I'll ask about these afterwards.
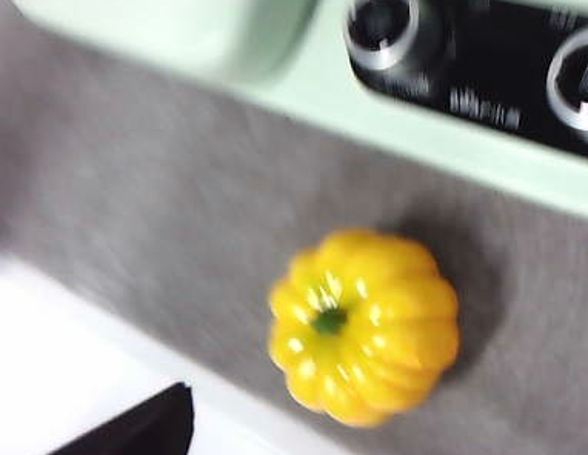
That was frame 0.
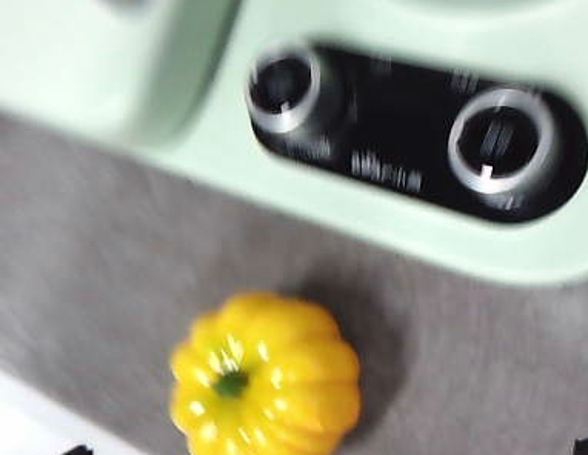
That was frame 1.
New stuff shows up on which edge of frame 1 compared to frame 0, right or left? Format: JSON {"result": "right"}
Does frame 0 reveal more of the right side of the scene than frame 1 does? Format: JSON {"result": "no"}
